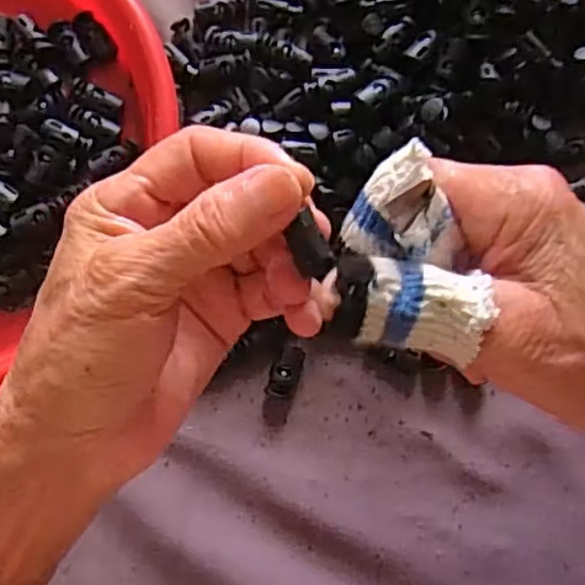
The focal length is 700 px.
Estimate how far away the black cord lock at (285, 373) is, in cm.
34.7
